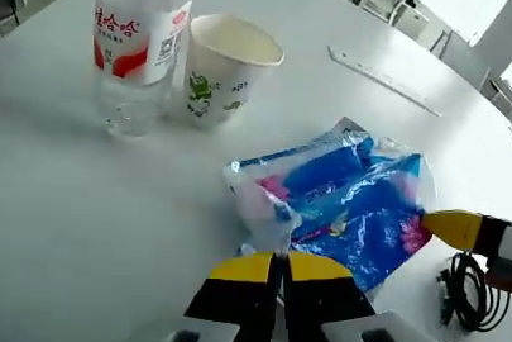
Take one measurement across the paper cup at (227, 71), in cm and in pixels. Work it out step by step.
Real size ≈ 9.4 cm
Opposite edges: (212, 128), (242, 19)
Size in pixels = √((242 - 212)² + (128 - 19)²) = 113 px
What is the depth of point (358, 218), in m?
0.14
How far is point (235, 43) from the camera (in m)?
0.21
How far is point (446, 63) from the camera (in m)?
1.29
